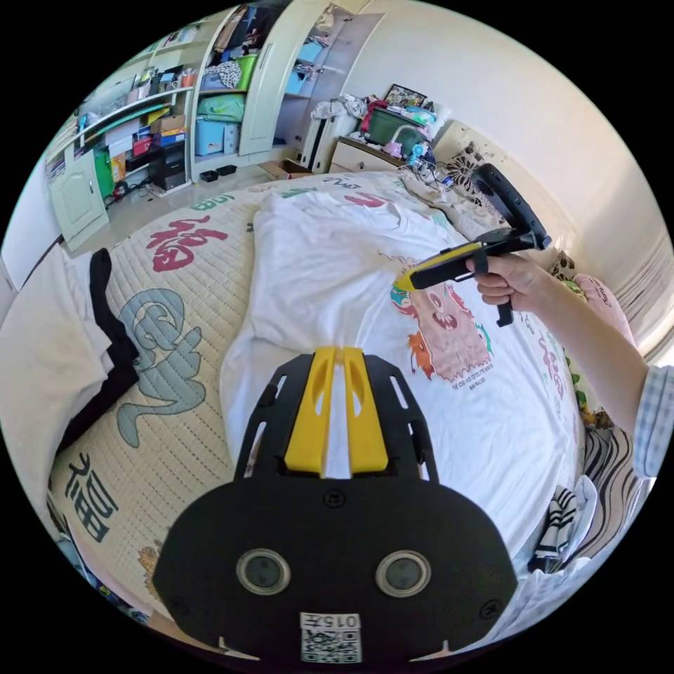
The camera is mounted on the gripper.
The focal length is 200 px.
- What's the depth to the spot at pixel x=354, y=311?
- 0.227 m.
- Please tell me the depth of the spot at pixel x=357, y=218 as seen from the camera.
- 0.346 m.
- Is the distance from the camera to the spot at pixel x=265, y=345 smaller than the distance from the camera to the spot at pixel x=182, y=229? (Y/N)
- Y.
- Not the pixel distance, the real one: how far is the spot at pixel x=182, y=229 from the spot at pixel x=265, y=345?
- 0.257 m.
